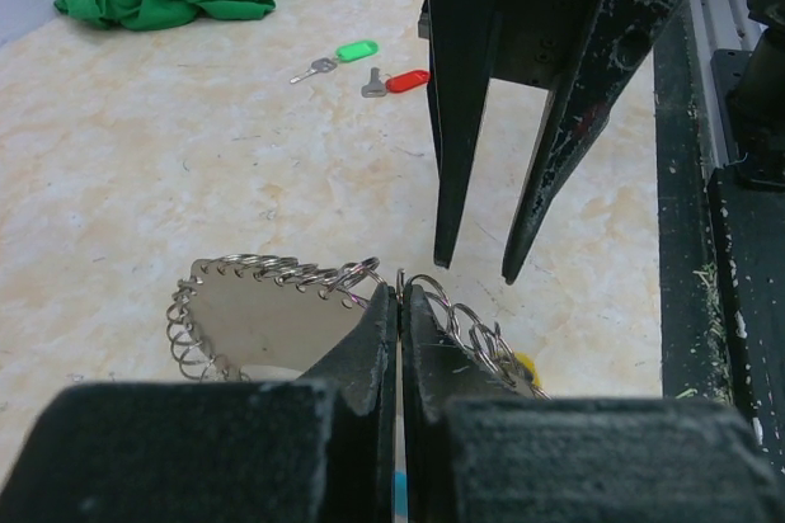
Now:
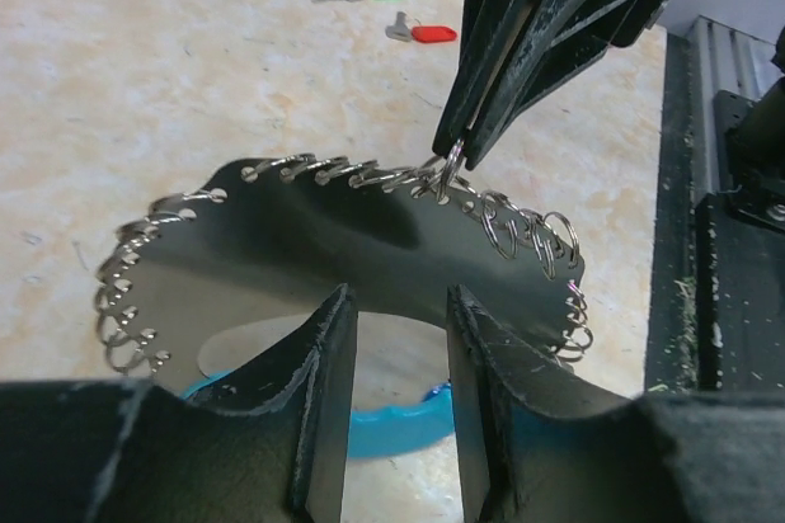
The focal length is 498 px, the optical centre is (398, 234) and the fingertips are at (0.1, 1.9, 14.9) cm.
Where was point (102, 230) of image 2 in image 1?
[131, 356]
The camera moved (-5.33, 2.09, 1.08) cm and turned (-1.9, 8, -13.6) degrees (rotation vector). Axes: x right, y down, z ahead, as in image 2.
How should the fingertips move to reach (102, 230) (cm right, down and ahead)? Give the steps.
In image 1: (131, 356)
Lens distortion: small
Corrected for the turn = (131, 356) rotated by (1.9, -8, 13.6) degrees = (14, 269)
Parallax in x = 14 − 102 = -88 px
Pixels from centre = 14 − 398 = -384 px
Depth = (focal length × move right − pixels from centre × move ahead) ÷ parallax = (498 × (-5.33) − (-384) × 1.08) ÷ (-88) = (-2654.34 − (-414.72)) ÷ (-88) = -2239.62 ÷ (-88) = 25.5 cm
Right of the camera ≈ -15.4 cm
Down from the camera ≈ -0.2 cm
Offset = (right, down, depth) − fingertips = (-15.4, -0.2, 25.5) − (0.1, 1.9, 14.9) = (-15.5, -2.1, 10.6) cm
Between the fingers? no
